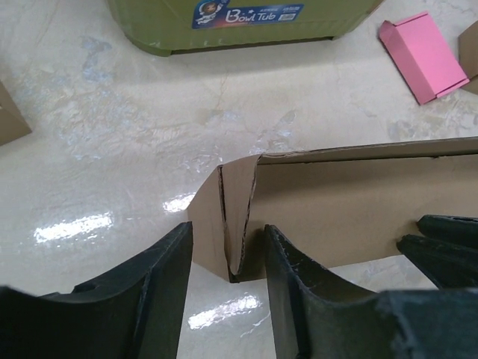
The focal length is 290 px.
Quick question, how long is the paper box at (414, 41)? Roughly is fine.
5 in
